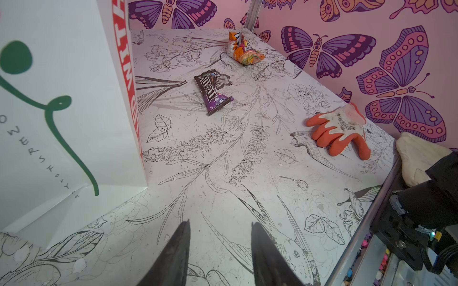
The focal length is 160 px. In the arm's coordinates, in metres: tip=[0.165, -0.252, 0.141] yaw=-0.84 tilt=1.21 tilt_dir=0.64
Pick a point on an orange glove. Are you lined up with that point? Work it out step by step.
Orange glove: at (339, 131)
Going straight down, the gripper lands at: (194, 261)
Error right in the picture: about 0.314 m
Error up in the picture: about 0.244 m
Picture right, in the arm's axes = (cos(yaw), sin(yaw)) = (cos(-0.84), sin(-0.84)) = (0.667, -0.745)
Picture up, in the arm's axes = (-sin(yaw), cos(yaw)) = (0.745, 0.667)
Move = error right * picture right + error up * picture up = 0.314 * (0.667, -0.745) + 0.244 * (0.745, 0.667) = (0.391, -0.071) m
Goal = tip + move = (0.165, -0.252) + (0.391, -0.071) = (0.556, -0.323) m
Distance to move = sqrt(0.391^2 + (-0.071)^2) = 0.397 m
Lined up (within 0.02 m)? 0.397 >= 0.02, so no
